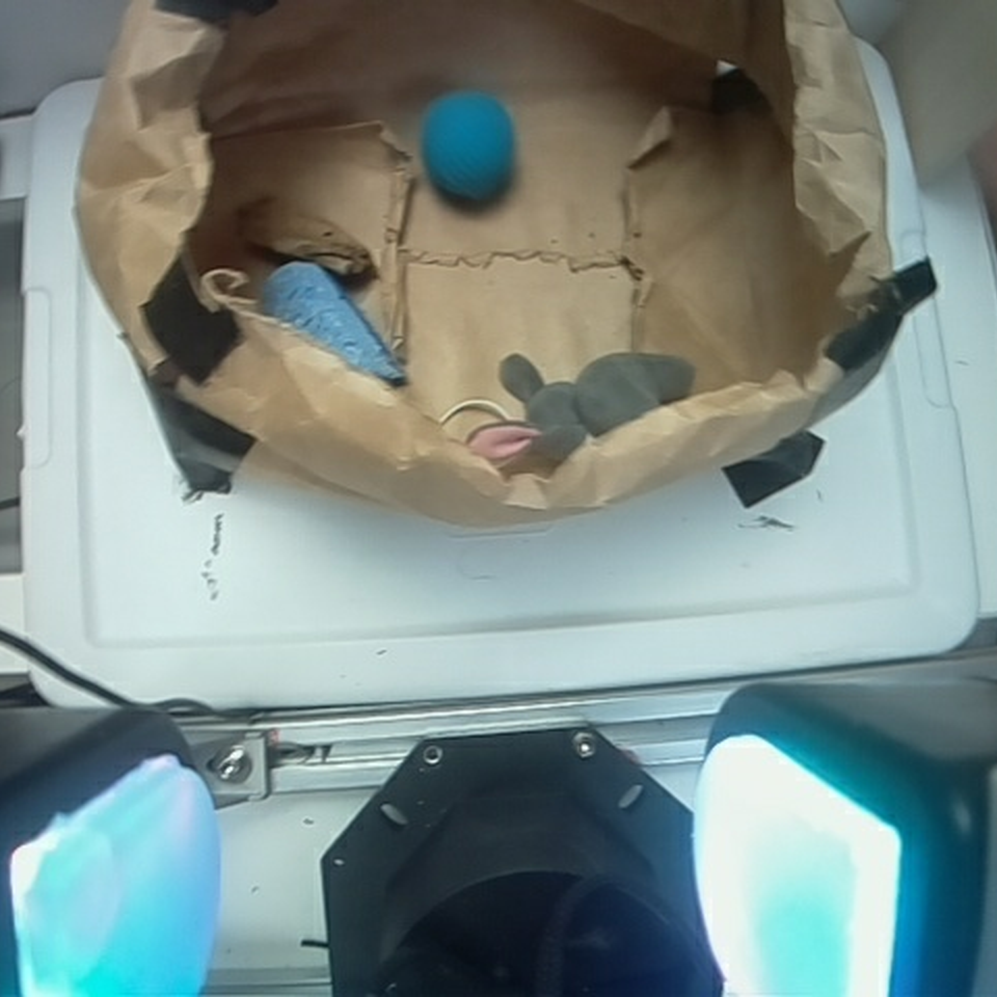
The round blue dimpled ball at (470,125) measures 3.9 centimetres across.
